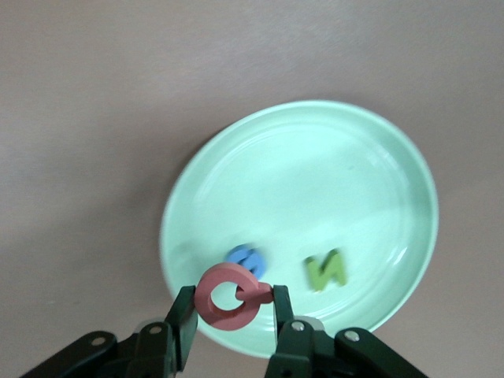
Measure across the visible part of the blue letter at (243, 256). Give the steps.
Real size ~ 3.1 cm
Edges: (230, 249), (265, 268)
Size in pixels = sqrt((265 - 230)**2 + (268 - 249)**2) = 40 px
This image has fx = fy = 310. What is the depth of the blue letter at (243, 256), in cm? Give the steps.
Depth = focal length * real size / size in pixels = 310 * 3.1 / 40 = 24.0 cm
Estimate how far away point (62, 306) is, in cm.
23.5
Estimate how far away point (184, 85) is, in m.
0.200
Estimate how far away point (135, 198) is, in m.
0.218
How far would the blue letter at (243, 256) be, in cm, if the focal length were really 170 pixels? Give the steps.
Depth = focal length * real size / size in pixels = 170 * 3.1 / 40 = 13.2 cm
